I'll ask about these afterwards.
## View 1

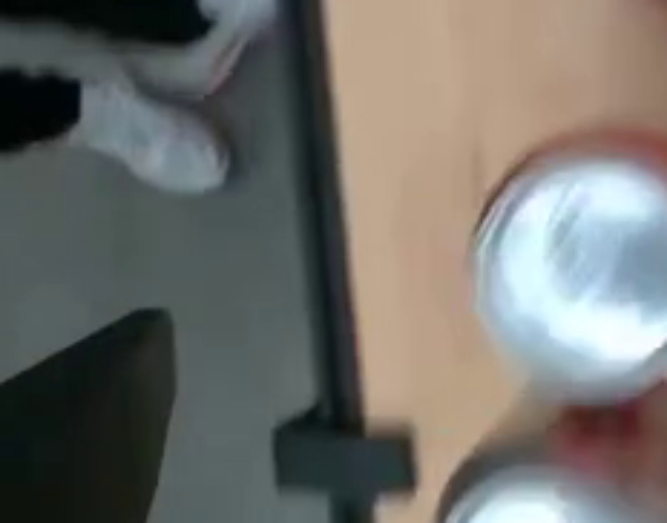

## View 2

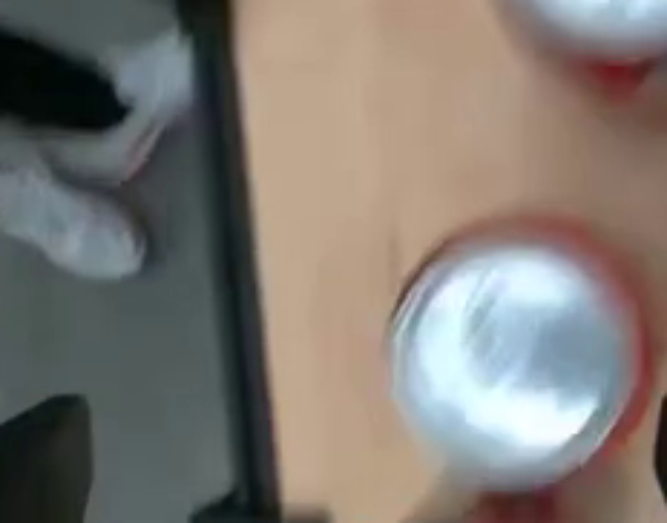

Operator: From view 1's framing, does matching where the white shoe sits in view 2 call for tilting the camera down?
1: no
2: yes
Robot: 1: no
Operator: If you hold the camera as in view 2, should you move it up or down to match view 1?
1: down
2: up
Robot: 1: down
